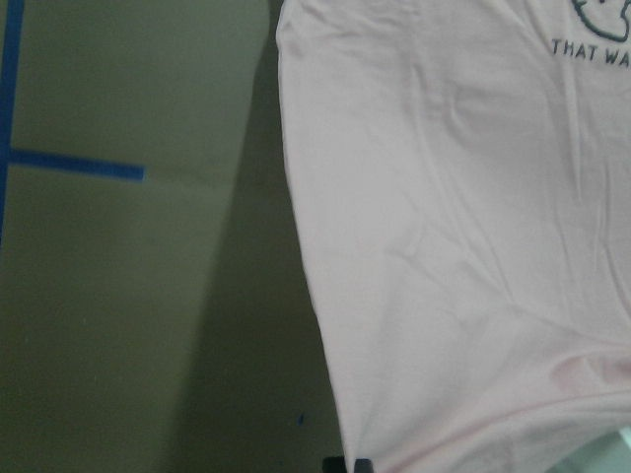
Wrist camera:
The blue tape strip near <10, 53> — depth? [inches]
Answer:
11.6 inches
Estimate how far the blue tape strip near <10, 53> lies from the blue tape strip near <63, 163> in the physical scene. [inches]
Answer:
3.0 inches
